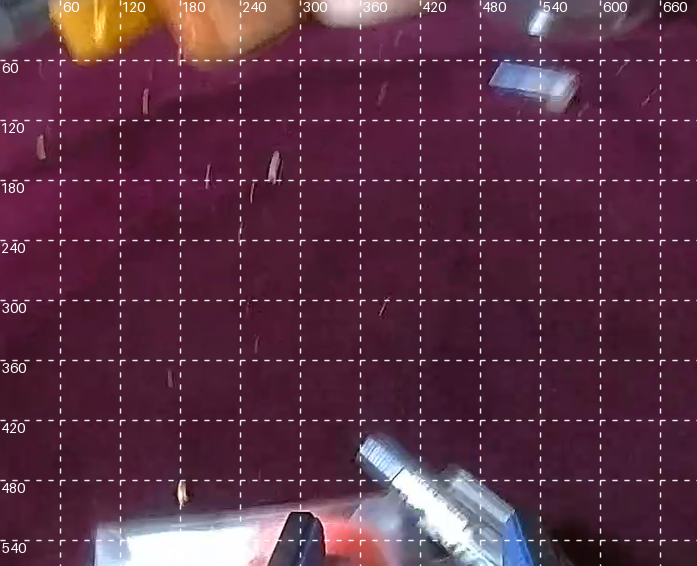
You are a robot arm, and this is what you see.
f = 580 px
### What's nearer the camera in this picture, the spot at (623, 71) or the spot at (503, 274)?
The spot at (503, 274)

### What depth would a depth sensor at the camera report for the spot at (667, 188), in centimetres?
17.8 centimetres

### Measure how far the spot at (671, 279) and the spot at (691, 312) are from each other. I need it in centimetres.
1.3 centimetres

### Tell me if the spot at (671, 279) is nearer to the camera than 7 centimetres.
No

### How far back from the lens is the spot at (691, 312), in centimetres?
14.9 centimetres

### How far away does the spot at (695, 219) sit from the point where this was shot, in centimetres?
16.7 centimetres

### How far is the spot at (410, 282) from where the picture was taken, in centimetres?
18.2 centimetres

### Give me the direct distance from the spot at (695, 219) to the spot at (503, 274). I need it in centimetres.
7.0 centimetres

